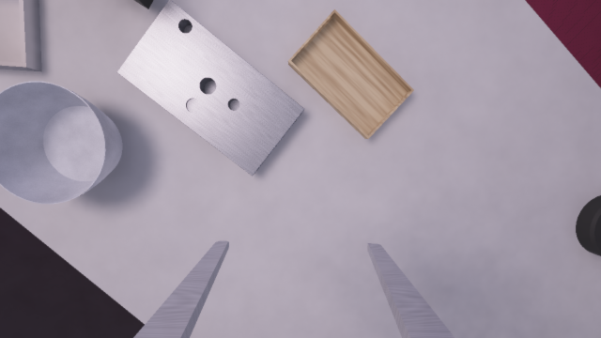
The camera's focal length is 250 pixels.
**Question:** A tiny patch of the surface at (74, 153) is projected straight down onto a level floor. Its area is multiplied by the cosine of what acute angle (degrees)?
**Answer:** 0

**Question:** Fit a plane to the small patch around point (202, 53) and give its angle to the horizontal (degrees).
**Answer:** 0

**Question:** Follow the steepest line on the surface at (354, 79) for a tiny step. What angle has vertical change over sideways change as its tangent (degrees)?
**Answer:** 0

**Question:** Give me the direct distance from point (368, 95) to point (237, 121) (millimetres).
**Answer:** 172

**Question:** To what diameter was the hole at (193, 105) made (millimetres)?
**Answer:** 18

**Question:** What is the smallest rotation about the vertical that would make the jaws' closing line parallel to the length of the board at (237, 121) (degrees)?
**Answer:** 37

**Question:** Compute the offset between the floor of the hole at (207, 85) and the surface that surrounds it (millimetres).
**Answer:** 17

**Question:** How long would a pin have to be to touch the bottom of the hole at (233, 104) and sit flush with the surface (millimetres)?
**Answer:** 11

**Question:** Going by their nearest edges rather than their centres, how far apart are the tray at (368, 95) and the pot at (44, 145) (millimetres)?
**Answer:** 220

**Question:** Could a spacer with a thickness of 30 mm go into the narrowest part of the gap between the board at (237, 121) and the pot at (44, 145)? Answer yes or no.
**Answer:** yes

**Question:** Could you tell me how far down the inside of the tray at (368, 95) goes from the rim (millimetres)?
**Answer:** 12

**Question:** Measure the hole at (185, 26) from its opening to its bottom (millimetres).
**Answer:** 15

